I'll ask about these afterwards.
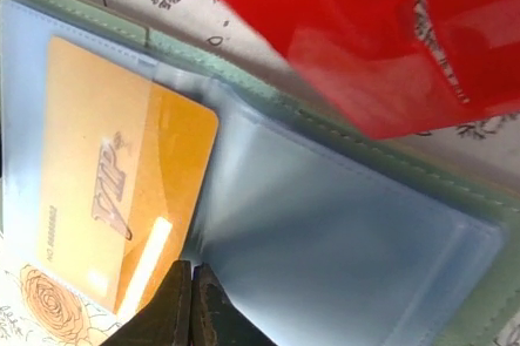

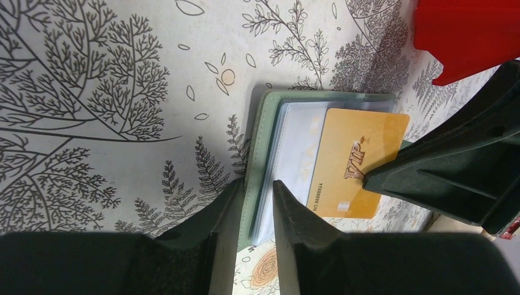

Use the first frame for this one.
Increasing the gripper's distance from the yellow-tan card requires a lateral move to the right.
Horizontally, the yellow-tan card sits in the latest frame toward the right.
